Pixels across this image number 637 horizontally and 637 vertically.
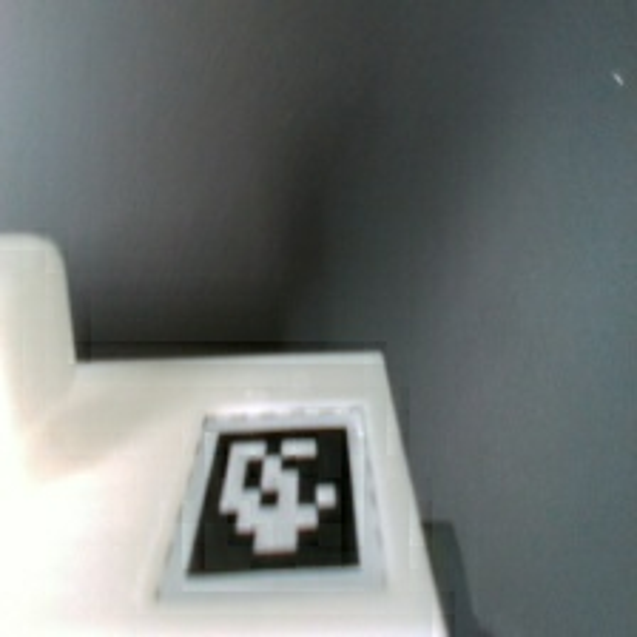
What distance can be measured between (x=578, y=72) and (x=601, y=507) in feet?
0.24

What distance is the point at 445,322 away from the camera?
122mm

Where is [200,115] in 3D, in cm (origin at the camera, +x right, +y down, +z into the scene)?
(-3.0, -2.7, 10.9)

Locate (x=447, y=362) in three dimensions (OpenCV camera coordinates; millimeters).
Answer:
(35, 8, 125)

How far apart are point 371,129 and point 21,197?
8.6 cm

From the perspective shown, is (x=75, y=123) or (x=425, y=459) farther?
(x=425, y=459)

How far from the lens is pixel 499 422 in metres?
0.13

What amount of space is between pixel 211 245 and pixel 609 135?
10.3cm

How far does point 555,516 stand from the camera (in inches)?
5.32

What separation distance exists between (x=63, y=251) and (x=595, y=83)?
0.14 m

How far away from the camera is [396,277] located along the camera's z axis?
119 millimetres

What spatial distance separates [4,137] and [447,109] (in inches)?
4.23

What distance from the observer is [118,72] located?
10.6 cm

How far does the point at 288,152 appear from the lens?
4.40 inches

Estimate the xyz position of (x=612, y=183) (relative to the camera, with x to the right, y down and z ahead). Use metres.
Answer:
(0.076, -0.019, 0.118)

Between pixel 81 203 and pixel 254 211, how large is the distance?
0.04 meters

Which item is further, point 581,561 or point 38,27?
point 581,561

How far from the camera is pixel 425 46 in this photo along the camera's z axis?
10.9cm

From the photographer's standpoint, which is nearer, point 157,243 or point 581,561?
point 157,243

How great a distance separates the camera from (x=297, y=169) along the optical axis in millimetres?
113

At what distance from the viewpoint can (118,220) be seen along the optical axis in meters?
0.11
